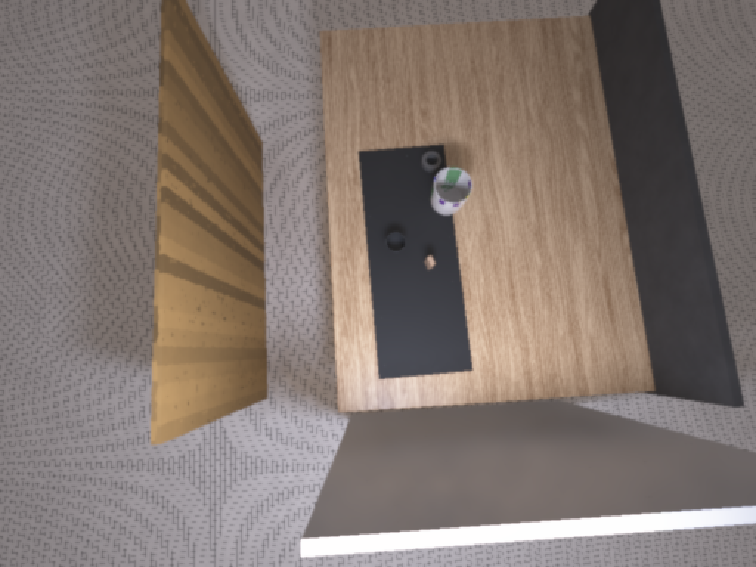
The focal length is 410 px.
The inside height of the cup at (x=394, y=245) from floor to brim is 39mm.
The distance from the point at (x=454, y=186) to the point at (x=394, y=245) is 230mm.
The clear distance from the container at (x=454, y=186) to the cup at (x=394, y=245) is 119mm.
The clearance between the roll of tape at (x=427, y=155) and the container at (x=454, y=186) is 42mm.
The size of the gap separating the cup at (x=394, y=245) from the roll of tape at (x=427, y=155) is 205mm.
